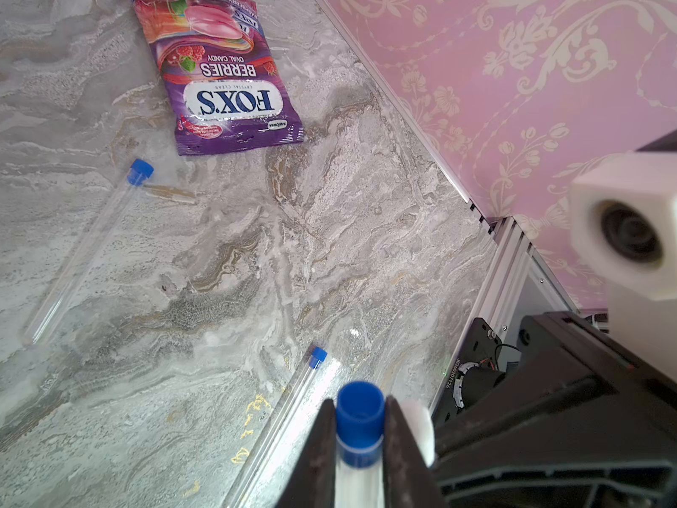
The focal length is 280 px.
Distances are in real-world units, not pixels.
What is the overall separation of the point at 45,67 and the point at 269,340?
0.302 meters

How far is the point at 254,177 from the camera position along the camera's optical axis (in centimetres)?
33.0

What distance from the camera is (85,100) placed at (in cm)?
27.4

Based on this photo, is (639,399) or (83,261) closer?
(639,399)

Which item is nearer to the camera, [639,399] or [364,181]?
[639,399]

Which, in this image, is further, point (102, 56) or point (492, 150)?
point (492, 150)

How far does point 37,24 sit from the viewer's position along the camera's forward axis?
0.267 meters

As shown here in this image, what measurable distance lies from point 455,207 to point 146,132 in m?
0.426

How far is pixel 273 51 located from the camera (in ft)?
1.183

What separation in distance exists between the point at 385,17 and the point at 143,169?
0.404 m

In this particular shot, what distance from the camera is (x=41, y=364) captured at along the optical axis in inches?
9.42

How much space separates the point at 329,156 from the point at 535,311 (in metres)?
0.478

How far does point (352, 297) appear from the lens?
1.188 feet

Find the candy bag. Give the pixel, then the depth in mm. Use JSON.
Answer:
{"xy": [220, 87], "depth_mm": 293}

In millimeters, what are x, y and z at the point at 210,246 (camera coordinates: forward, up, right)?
(301, 8, -129)

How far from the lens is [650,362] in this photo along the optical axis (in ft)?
0.331

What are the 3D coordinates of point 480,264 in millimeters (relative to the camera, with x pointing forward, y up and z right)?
(476, -17, 247)

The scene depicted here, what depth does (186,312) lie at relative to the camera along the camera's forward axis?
28.4cm
